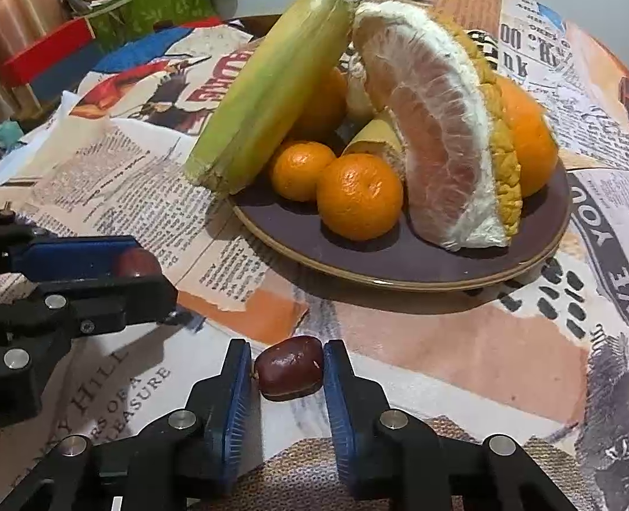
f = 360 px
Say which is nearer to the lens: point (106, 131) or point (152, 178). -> point (152, 178)
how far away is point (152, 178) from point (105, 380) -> 12.2 cm
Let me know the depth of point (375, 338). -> 13.1 cm
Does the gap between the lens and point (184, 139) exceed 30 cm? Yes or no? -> no
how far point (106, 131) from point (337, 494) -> 27.5 cm
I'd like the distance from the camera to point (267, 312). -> 14.4 cm
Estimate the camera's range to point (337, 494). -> 9.5 cm
